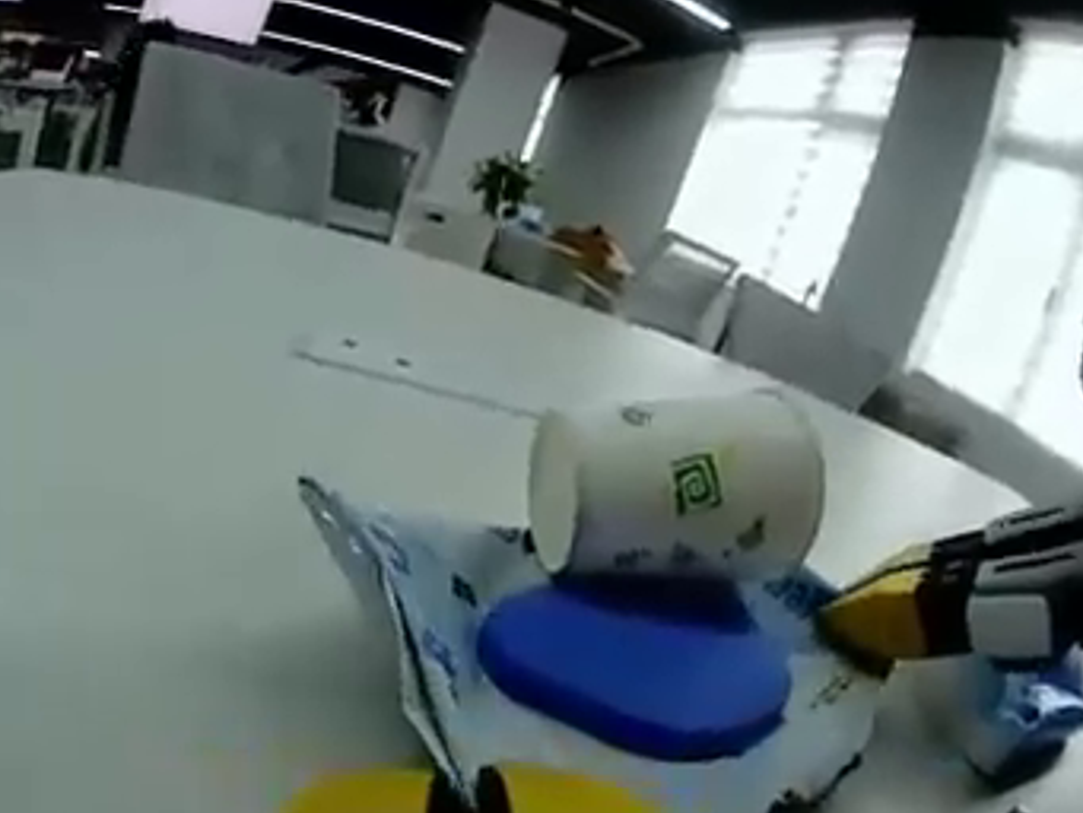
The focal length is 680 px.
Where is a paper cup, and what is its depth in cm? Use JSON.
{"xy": [646, 487], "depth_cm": 19.3}
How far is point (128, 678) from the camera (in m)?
0.13
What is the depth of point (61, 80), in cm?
257.9
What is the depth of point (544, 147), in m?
5.94
